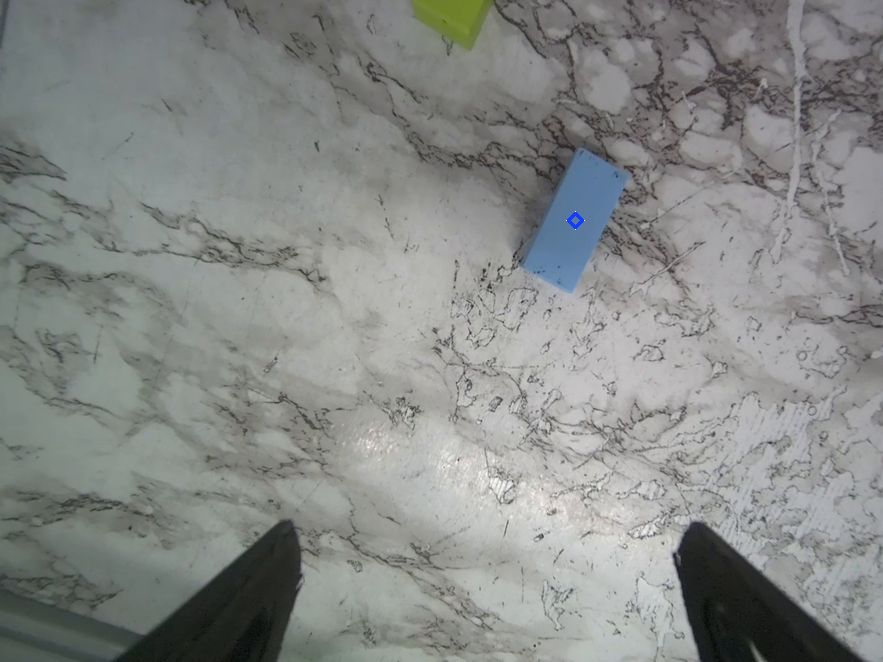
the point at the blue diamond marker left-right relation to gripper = right
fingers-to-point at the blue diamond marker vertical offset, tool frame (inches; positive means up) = +1.7
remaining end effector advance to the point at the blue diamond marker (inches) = 5.2
